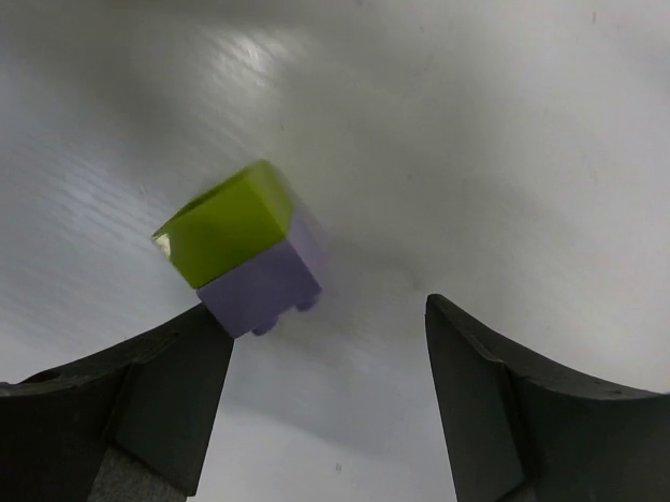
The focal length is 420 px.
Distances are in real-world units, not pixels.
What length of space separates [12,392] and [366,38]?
0.119 m

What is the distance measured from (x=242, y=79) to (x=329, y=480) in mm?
170

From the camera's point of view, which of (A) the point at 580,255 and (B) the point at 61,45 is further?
(A) the point at 580,255

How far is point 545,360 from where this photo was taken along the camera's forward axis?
0.087m

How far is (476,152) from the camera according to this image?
0.139 meters

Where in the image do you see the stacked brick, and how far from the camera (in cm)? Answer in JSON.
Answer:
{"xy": [246, 246], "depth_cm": 11.3}

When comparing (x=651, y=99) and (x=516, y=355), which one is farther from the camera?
(x=651, y=99)

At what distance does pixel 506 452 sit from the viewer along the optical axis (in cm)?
7.3

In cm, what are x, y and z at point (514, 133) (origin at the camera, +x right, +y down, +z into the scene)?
(5.9, -3.9, 13.7)

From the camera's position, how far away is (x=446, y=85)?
0.428ft

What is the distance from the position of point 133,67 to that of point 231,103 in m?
0.030

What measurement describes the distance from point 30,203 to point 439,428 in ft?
0.583

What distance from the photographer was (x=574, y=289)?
0.159m

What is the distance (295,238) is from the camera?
0.122 metres

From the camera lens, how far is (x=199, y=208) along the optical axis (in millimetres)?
110

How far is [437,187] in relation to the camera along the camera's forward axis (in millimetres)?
142

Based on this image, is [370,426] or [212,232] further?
[370,426]

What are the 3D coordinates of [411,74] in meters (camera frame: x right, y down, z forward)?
(0.024, -0.055, 0.129)
